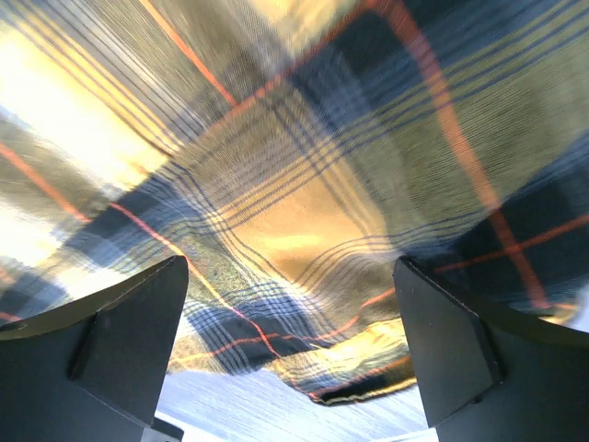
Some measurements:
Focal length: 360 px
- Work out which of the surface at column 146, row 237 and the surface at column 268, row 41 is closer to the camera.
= surface at column 268, row 41
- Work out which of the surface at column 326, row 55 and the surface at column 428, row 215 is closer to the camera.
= surface at column 326, row 55
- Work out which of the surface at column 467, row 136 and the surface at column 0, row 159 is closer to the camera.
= surface at column 467, row 136
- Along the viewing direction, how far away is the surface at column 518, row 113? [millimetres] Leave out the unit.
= 96
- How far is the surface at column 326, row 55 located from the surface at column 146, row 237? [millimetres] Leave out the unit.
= 110
